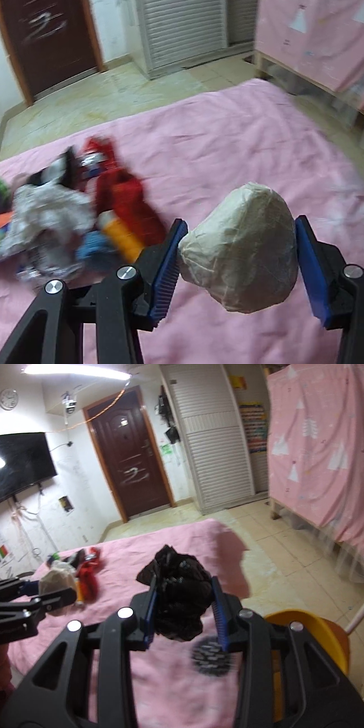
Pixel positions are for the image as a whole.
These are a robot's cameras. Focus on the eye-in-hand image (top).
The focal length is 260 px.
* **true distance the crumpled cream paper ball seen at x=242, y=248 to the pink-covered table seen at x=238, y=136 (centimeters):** 21
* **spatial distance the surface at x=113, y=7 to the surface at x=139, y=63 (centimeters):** 64
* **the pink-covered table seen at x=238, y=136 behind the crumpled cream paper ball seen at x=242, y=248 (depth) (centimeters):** 19
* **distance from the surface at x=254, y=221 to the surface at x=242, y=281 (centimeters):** 2
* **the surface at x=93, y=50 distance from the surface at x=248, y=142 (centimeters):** 244
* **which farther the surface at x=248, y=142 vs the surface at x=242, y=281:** surface at x=248, y=142
